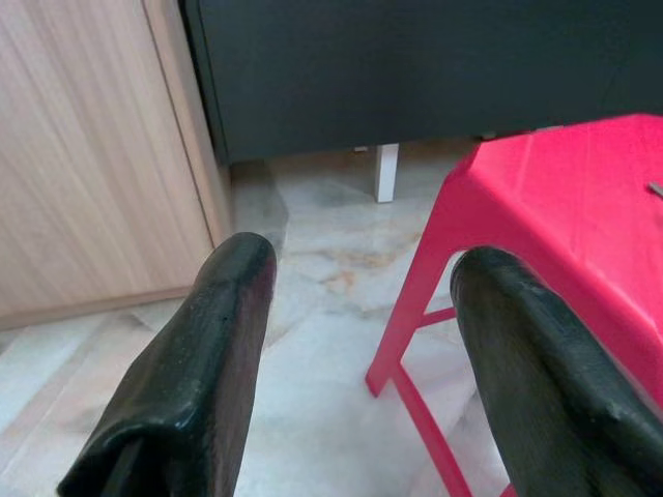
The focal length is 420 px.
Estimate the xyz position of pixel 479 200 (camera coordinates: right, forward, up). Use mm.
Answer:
(119, 350, 38)

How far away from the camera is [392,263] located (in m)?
0.89

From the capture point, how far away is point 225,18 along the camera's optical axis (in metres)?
0.61

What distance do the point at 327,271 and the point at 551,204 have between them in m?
0.60

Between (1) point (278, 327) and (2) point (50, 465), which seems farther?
(1) point (278, 327)

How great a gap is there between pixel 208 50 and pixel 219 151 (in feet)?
0.57

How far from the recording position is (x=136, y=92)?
499 mm

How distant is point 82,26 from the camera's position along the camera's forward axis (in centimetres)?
44.3

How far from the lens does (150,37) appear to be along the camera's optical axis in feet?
1.52

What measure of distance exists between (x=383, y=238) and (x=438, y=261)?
0.52m

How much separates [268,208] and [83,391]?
21.16 inches

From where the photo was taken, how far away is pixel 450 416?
0.65 metres

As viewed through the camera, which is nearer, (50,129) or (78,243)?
(50,129)

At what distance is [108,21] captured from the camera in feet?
1.46

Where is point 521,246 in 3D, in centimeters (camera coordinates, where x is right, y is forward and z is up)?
(13.7, 31.1, 0.0)

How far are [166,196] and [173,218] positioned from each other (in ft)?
0.14

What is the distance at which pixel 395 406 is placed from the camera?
2.174ft

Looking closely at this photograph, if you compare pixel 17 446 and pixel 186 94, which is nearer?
pixel 186 94

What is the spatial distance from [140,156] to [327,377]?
440 millimetres

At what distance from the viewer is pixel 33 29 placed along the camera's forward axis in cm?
43.6

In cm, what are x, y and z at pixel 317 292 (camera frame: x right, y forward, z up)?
(-3.6, 83.6, -9.1)

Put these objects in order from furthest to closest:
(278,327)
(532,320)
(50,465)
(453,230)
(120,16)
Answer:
(278,327), (50,465), (120,16), (453,230), (532,320)

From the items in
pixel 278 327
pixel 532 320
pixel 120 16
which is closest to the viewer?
pixel 532 320
